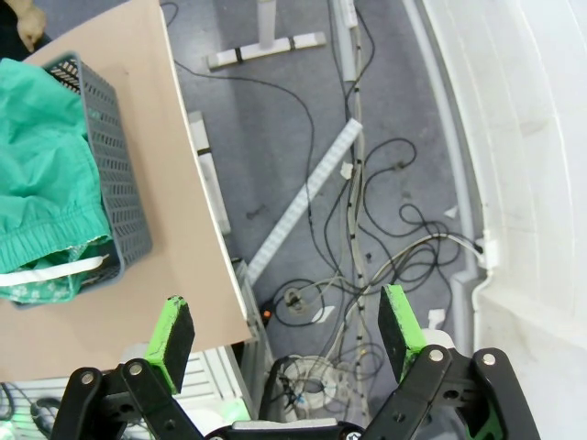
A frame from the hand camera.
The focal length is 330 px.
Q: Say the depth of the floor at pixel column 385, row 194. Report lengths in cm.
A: 138.1 cm.
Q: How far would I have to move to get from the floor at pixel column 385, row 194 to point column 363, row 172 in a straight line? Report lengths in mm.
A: 134 mm.
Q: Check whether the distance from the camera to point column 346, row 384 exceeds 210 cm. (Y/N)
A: N.
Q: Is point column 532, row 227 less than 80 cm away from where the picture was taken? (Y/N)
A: N.
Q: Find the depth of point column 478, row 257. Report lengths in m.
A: 1.364 m.
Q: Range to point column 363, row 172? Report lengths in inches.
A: 53.8 in.
